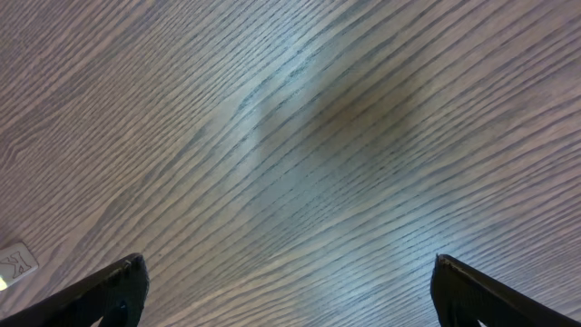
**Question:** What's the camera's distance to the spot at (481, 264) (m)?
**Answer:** roughly 0.232 m

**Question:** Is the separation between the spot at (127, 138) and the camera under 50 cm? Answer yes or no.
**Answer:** yes

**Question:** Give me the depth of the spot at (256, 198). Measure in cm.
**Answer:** roughly 23.8 cm

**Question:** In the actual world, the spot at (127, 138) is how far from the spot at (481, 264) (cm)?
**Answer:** roughly 30.1 cm

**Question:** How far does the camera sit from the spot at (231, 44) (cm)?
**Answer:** roughly 20.8 cm

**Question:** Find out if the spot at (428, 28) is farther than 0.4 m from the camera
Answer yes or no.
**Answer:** no

